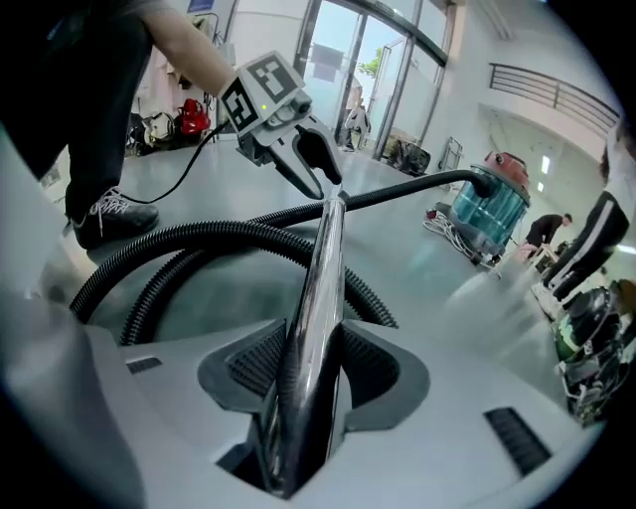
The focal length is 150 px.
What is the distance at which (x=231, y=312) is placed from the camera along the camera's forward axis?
0.576ft

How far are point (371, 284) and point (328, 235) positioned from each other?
0.159 metres

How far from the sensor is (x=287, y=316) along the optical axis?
0.189 metres

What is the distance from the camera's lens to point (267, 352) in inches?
3.43

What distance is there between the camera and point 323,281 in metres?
0.124

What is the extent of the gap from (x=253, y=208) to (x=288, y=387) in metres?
0.372

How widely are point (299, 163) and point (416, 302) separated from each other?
0.314m

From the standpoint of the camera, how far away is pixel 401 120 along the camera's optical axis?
79.89 inches

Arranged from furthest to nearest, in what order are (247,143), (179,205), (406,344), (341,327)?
(179,205)
(247,143)
(341,327)
(406,344)

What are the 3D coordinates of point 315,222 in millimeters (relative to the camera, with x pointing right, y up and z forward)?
(4, 66, 366)

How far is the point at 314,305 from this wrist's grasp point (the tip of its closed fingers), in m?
0.013

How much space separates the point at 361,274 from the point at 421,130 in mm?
3788

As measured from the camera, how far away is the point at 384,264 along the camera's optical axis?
1.009 ft

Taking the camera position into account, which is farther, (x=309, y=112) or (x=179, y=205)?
(x=179, y=205)

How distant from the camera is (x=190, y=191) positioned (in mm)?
380

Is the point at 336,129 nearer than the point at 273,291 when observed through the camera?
No

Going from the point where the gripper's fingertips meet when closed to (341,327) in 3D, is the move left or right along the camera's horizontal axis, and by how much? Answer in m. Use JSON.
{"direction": "right", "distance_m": 0.027}

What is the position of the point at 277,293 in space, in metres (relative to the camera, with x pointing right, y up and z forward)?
(-0.054, -0.067, 0.213)

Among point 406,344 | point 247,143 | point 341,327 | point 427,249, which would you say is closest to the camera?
point 406,344

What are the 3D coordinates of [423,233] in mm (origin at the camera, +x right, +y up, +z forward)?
(410, 58, 484)

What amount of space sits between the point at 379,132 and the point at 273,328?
3133mm

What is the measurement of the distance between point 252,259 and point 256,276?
37 millimetres

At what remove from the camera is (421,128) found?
2166mm

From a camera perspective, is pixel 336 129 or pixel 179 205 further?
pixel 336 129

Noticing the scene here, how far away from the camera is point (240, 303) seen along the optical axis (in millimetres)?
188

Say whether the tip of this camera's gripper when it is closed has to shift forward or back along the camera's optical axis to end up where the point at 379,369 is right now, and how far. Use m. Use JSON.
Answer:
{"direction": "back", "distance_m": 0.040}

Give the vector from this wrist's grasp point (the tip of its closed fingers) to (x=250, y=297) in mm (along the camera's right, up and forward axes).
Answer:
(-83, -17, 92)
